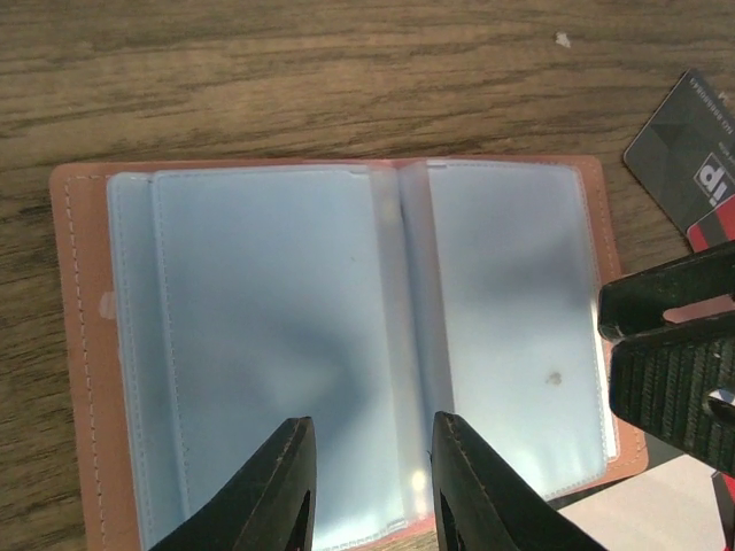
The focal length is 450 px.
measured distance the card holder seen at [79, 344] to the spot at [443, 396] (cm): 9.0
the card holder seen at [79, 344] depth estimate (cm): 10.3
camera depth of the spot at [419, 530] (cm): 11.9
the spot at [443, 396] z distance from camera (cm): 12.0
